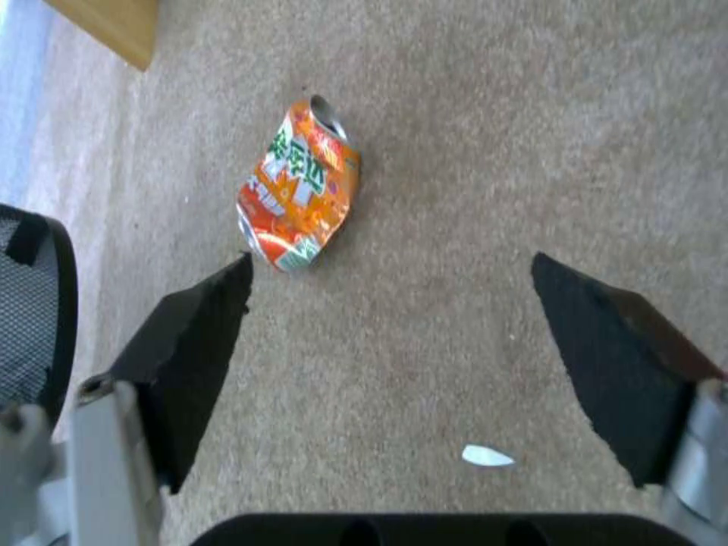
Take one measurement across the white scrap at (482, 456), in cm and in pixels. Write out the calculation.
True size: about 3.0 cm
Opposite edges: (461, 452), (513, 462)
Size in the image = sqrt((513 - 461)^2 + (462 - 452)^2) = 53 px
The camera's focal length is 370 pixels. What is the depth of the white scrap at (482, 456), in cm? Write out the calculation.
Depth = focal length * true size / size in the image = 370 * 3.0 / 53 = 20.9 cm
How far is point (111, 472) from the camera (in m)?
0.063
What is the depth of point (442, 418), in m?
0.238
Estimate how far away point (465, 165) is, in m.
0.259
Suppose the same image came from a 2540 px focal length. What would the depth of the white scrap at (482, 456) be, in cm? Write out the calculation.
Depth = focal length * true size / size in the image = 2540 * 3.0 / 53 = 143.8 cm
